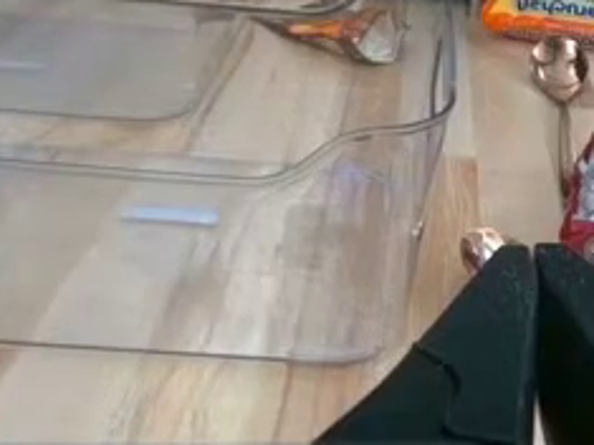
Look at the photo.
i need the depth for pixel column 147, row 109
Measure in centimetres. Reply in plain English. The camera is separated from pixel column 147, row 109 by 50.0 centimetres.
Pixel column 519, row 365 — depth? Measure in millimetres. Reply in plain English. The depth of pixel column 519, row 365 is 70 millimetres.
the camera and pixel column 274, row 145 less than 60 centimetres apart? Yes
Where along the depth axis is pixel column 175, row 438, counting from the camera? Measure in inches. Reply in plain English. Measured from the camera, pixel column 175, row 438 is 11.6 inches away.
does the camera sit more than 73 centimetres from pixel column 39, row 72 No
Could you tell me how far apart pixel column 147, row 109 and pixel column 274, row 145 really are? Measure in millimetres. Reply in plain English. The straight-line distance between pixel column 147, row 109 and pixel column 274, row 145 is 83 millimetres.
